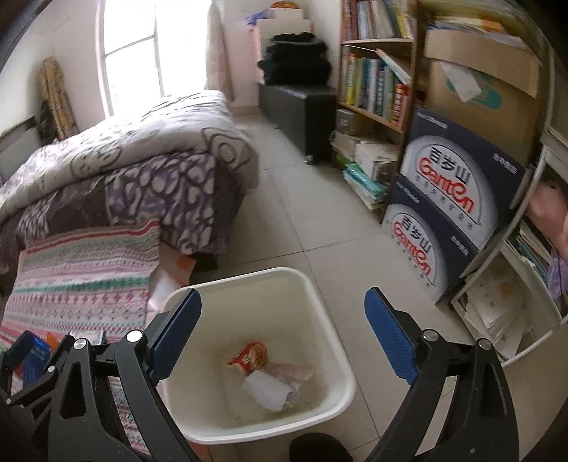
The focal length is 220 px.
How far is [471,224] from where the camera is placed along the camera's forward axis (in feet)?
1.264

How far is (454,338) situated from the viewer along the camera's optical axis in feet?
1.428

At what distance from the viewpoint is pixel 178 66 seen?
163.0cm

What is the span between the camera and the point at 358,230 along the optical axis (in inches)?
30.48

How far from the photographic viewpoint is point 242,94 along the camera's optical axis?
1997 millimetres

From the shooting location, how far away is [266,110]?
1.781m

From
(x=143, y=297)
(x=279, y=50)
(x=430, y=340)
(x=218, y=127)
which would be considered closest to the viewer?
(x=430, y=340)

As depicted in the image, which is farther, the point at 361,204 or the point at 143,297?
the point at 361,204

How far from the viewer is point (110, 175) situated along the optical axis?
0.400 metres

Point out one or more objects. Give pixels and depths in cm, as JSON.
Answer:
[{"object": "white bin", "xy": [319, 302], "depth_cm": 28.1}, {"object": "red wrapper", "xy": [249, 354], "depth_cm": 38.9}]

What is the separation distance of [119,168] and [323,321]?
55.3 centimetres

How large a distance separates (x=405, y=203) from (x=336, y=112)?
582mm

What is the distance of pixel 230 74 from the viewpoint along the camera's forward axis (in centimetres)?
179.0

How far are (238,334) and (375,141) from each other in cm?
89.5

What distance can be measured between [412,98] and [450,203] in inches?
12.72

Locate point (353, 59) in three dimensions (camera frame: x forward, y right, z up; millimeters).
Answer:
(683, 293, 735)

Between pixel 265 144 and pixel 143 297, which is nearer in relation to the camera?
pixel 143 297

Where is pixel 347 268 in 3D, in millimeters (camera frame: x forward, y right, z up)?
(653, 194, -111)
